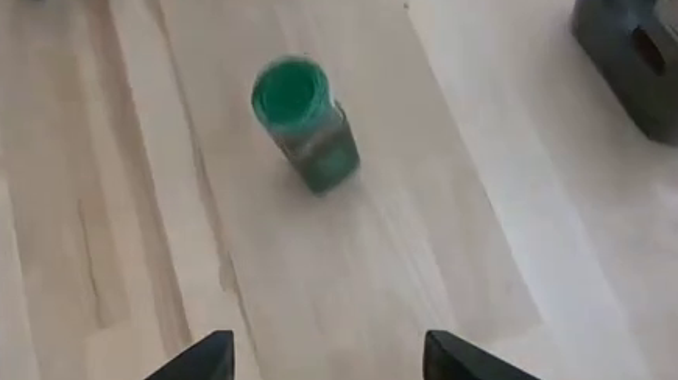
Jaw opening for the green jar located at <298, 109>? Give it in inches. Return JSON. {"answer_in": 1.5}
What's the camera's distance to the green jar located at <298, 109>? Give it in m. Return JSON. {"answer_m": 0.278}
